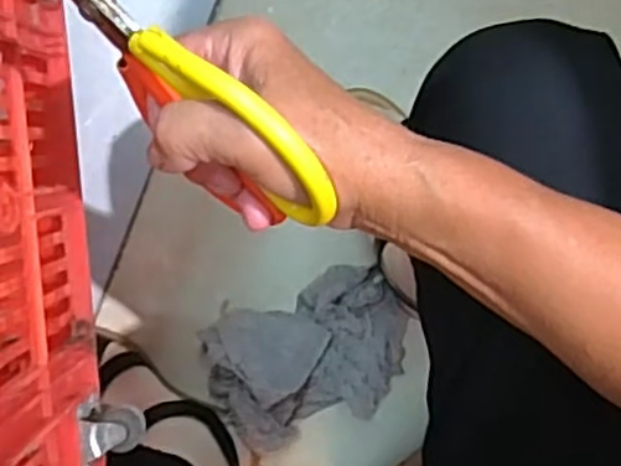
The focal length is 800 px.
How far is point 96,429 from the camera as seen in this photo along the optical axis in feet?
1.47

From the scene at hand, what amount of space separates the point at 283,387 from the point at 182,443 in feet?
0.34

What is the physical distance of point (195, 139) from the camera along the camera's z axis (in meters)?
0.29

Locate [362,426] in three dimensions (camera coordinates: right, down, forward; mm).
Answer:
(59, 200, 863)

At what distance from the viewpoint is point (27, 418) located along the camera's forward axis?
0.40m

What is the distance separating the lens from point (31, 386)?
405 millimetres

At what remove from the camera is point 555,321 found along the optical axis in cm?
32.0

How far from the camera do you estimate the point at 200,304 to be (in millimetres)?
855

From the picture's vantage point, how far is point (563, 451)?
0.44 metres

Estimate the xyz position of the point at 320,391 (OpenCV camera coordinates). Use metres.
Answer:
(0.014, 0.157, 0.832)

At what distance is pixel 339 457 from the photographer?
0.86 metres

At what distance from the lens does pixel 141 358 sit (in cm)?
84.1

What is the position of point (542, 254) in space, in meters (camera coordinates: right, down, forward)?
(0.090, 0.008, 0.305)

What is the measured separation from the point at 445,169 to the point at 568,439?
213mm
